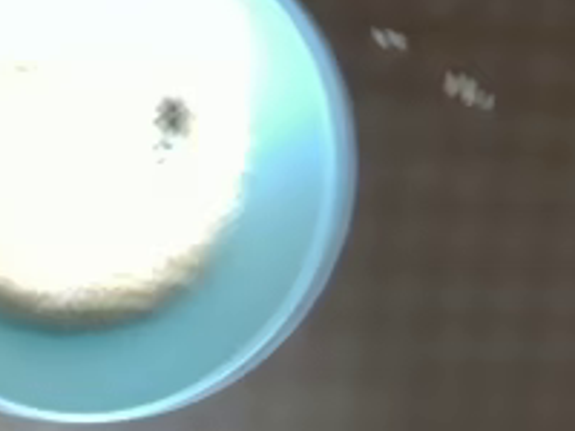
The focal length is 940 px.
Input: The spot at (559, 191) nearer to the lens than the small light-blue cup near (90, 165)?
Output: No
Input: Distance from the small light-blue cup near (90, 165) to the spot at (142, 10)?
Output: Approx. 4.4 cm
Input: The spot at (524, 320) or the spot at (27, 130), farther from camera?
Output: The spot at (524, 320)
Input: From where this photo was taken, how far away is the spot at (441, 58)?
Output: Approx. 29.1 cm
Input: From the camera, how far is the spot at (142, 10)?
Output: Approx. 23.0 cm
